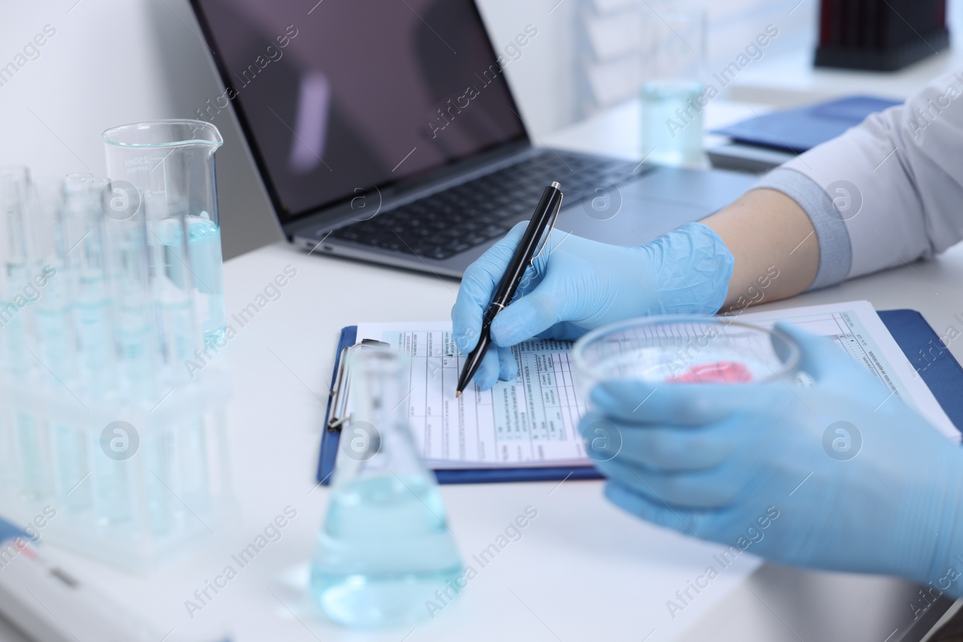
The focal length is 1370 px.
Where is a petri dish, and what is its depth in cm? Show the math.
Position in the image: (684, 352)
Endpoints: (572, 352), (797, 351)
Size in the image = √((797 − 572)² + (352 − 351)²) = 225 px
Real size ≈ 9.5 cm
Distance = focal length × real size ÷ size in the image = 1370 × 9.5 ÷ 225 = 57.8 cm
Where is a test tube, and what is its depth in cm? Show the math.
Position in the image: (89, 282)
Endpoints: (79, 174), (100, 398)
Size in the image = √((100 − 79)² + (398 − 174)²) = 225 px
Real size ≈ 9.2 cm
Distance = focal length × real size ÷ size in the image = 1370 × 9.2 ÷ 225 = 56.0 cm
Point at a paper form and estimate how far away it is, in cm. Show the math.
Position in the image: (555, 402)
Endpoints: (410, 407), (906, 359)
Size in the image = √((906 − 410)² + (407 − 359)²) = 498 px
Real size ≈ 24.2 cm
Distance = focal length × real size ÷ size in the image = 1370 × 24.2 ÷ 498 = 66.6 cm
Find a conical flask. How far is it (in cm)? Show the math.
Position in the image: (383, 510)
Endpoints: (377, 348), (384, 626)
Size in the image = √((384 − 377)² + (626 − 348)²) = 278 px
Real size ≈ 10.6 cm
Distance = focal length × real size ÷ size in the image = 1370 × 10.6 ÷ 278 = 52.2 cm
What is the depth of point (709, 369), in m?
0.583
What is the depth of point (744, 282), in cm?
80.1
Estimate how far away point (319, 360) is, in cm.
72.3
